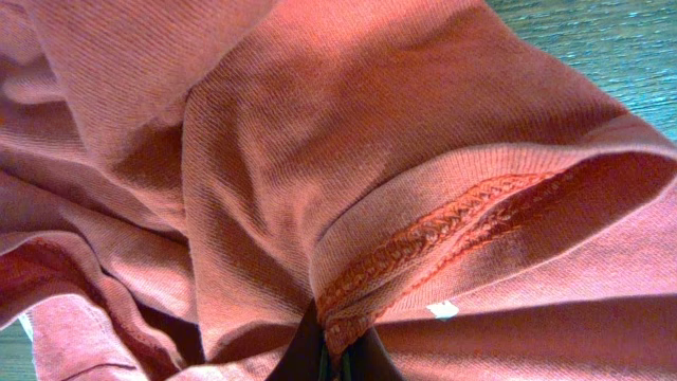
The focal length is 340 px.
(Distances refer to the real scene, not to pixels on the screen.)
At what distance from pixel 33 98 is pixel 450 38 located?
4.87 inches

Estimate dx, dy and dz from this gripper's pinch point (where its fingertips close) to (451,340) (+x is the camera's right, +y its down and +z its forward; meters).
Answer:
(0.036, 0.013, 0.012)

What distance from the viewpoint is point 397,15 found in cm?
8.2

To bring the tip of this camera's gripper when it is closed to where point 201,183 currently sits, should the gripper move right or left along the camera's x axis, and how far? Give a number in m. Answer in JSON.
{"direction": "left", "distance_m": 0.039}

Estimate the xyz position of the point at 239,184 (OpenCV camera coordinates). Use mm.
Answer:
(-28, -2, 97)

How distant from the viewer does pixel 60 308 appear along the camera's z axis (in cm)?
13.6

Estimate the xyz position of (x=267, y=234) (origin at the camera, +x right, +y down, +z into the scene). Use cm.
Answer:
(-2.1, 1.3, 10.0)

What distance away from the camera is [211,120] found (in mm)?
94

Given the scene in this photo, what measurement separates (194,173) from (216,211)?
13 millimetres

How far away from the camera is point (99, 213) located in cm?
12.1

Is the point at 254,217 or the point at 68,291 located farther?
the point at 68,291

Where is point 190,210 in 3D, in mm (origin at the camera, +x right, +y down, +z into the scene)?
(-44, 6, 101)

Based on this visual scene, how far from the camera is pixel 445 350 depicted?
108mm

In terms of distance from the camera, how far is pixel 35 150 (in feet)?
0.36

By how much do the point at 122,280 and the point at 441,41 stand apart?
0.435ft

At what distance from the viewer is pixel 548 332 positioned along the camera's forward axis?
10.4cm

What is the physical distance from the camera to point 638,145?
7.4cm

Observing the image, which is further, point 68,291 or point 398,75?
point 68,291

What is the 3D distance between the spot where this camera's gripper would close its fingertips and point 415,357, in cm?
3.4

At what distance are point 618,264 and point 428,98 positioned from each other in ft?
0.23

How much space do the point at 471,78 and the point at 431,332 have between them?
0.253 feet

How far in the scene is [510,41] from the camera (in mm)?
80

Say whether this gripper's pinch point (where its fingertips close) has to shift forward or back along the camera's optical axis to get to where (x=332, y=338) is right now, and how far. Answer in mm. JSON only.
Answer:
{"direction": "back", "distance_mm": 26}

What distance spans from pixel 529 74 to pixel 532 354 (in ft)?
0.27

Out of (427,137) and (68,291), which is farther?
(68,291)
